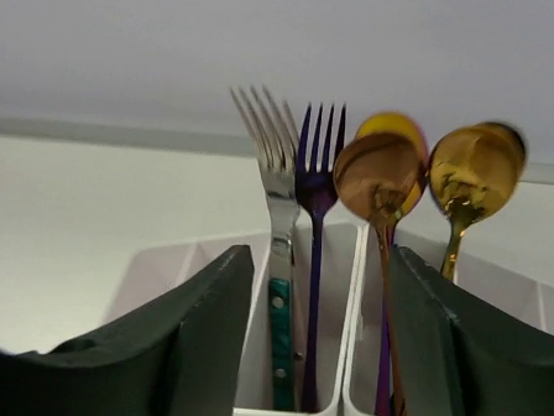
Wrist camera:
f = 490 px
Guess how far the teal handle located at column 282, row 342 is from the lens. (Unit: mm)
About 258 mm
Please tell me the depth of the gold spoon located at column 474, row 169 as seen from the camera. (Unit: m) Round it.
About 0.20 m
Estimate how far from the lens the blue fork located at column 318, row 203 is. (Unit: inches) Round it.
About 9 in
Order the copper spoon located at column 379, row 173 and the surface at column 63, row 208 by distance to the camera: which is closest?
The copper spoon located at column 379, row 173
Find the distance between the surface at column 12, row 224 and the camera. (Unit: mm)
About 431 mm
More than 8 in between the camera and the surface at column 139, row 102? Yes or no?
Yes
